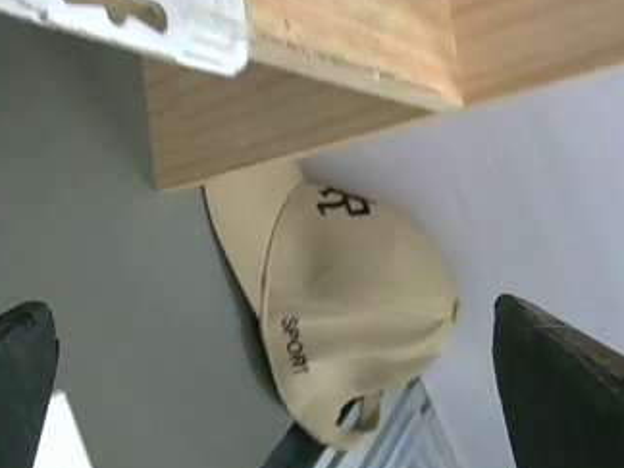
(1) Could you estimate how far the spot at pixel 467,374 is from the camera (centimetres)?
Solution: Depth: 68.6 centimetres.
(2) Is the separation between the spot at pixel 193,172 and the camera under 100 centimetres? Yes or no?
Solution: Yes
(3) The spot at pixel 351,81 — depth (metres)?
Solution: Looks like 0.295 metres.
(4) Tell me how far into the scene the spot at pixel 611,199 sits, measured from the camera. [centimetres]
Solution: It's about 54.5 centimetres away.
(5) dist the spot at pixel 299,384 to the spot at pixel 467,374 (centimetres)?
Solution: The distance is about 21.0 centimetres.
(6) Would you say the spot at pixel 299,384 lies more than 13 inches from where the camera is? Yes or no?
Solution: Yes
